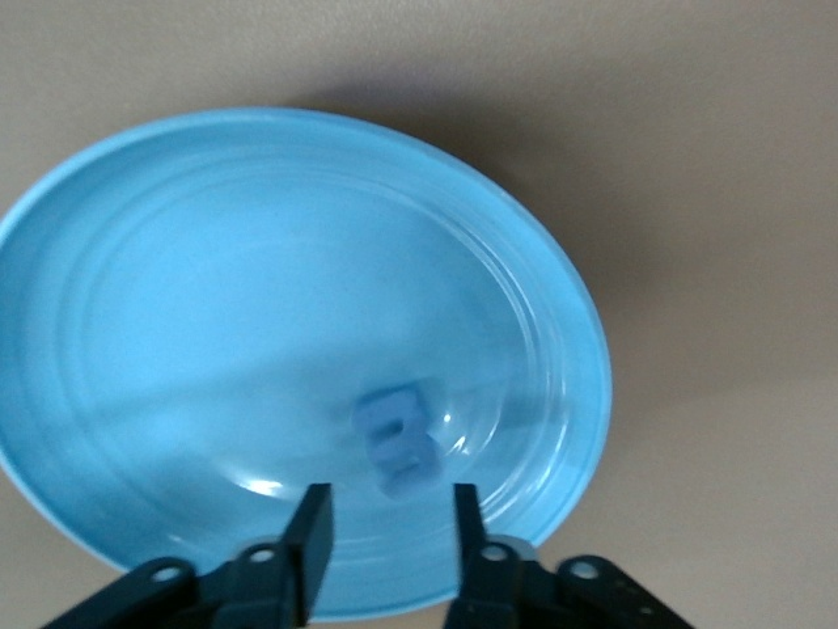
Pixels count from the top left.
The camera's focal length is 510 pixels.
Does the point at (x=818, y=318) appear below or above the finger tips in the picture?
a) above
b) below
a
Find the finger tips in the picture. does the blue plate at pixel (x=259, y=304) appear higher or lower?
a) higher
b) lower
a
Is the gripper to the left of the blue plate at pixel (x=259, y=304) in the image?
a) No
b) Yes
a
